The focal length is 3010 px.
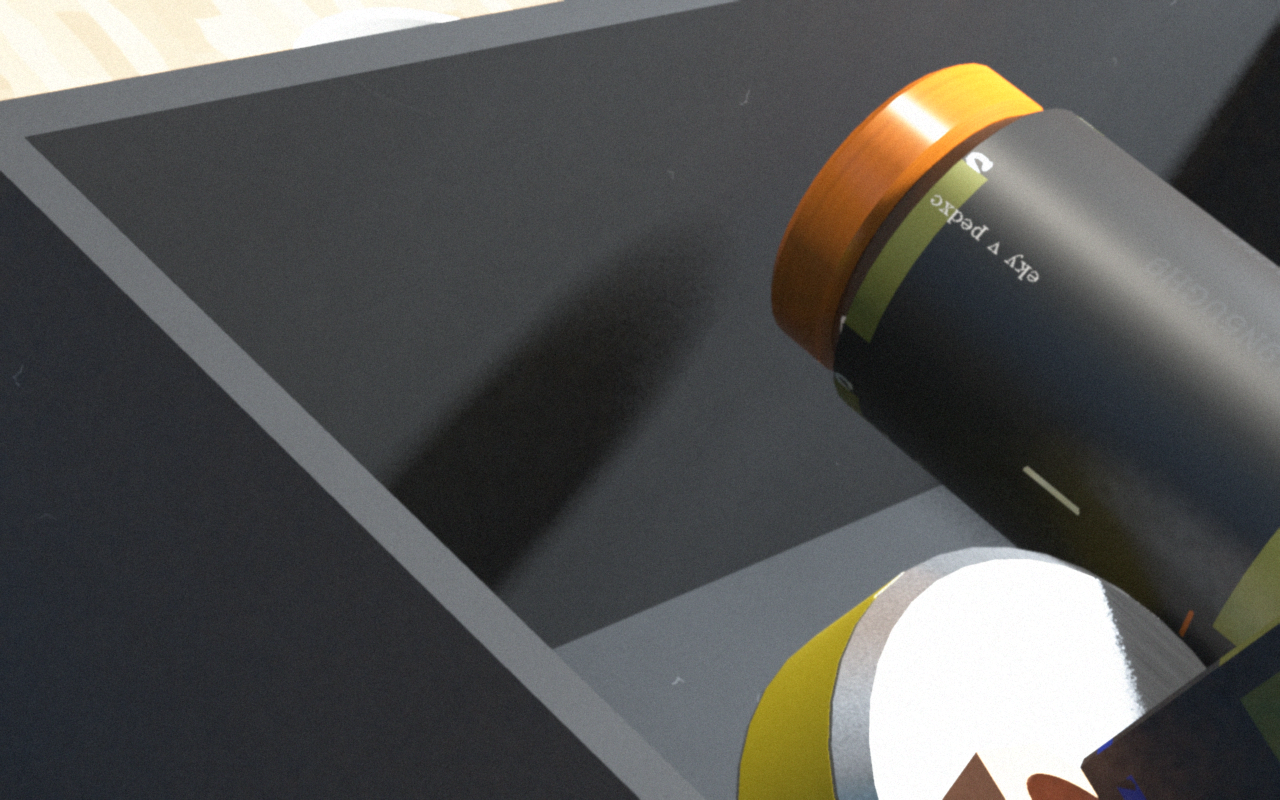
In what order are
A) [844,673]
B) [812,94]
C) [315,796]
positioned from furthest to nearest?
[812,94] > [844,673] > [315,796]

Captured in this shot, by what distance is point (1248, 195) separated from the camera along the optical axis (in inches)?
27.92

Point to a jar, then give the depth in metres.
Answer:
[1053, 343], 0.490 metres

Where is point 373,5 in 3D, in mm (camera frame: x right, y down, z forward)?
(-72, -106, 811)

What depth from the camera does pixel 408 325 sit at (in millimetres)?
488

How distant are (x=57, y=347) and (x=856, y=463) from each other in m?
0.322

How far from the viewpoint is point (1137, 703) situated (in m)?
0.468

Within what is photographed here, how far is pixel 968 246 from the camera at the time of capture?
499mm

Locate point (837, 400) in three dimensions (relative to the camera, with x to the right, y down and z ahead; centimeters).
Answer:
(4.2, 0.0, 64.3)

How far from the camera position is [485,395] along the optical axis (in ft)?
1.719

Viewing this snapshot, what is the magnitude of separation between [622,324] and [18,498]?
0.175 meters

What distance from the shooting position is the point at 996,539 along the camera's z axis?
2.351 feet

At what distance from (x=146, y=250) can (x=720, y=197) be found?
14.6 cm

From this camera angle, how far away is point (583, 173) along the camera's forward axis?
49.7 cm

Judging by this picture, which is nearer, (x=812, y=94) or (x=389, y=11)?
(x=812, y=94)

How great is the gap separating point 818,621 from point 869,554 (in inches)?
1.33

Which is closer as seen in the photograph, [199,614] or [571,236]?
[199,614]

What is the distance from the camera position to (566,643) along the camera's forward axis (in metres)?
0.622
